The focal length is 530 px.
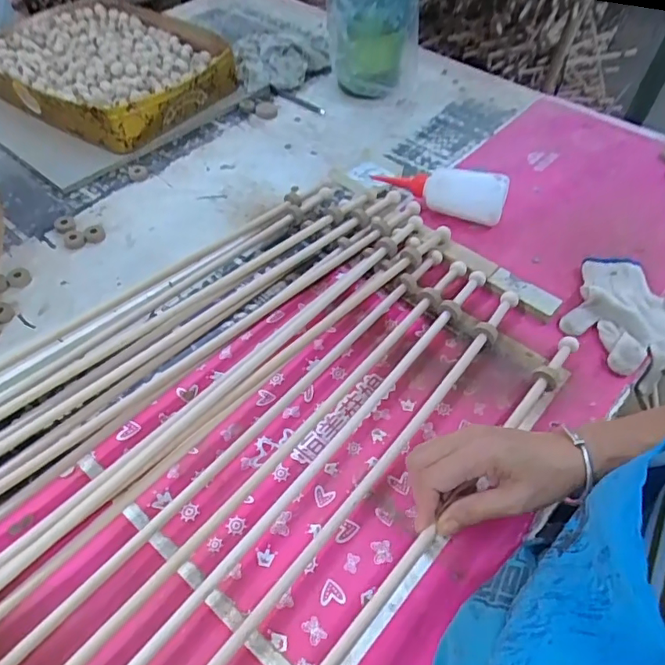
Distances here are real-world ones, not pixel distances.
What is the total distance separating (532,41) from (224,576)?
1377 millimetres

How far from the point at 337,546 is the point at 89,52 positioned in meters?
0.928

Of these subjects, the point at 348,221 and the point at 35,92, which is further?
the point at 35,92

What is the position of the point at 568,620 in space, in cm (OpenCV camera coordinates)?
(12.2, 14.9, 27.1)

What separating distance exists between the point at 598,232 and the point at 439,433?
38.1 centimetres

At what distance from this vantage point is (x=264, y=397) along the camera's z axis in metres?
0.527

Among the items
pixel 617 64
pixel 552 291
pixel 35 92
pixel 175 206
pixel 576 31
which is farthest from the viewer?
pixel 617 64

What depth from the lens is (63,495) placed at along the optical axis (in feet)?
1.486

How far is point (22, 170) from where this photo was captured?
0.757 m

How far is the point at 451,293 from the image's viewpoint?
2.079ft

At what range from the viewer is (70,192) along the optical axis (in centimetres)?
72.9

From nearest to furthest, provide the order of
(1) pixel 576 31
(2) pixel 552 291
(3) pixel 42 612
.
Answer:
(3) pixel 42 612 < (2) pixel 552 291 < (1) pixel 576 31

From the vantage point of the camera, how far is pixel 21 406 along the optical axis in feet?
1.653

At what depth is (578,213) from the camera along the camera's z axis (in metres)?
0.726

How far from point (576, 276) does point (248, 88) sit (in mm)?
622

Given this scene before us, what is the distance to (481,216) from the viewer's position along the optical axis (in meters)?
0.686

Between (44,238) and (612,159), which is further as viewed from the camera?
(612,159)

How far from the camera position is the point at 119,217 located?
27.29 inches

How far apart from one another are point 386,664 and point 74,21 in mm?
1107

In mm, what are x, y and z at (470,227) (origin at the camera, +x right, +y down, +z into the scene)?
(174, -132, 684)

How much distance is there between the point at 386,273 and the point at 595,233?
0.302m

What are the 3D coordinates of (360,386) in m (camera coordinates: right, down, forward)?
(0.028, 0.055, 0.537)
